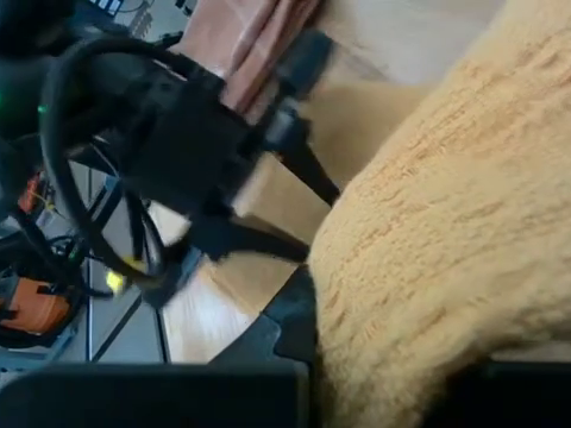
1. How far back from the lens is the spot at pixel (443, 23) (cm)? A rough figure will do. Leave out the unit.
25
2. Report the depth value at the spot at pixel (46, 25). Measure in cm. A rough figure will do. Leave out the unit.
19
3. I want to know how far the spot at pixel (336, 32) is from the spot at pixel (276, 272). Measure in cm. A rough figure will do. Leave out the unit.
22
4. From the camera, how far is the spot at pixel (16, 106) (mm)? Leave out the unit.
164
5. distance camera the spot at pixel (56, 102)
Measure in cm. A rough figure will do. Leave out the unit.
17
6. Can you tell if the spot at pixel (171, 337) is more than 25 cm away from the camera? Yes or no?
yes
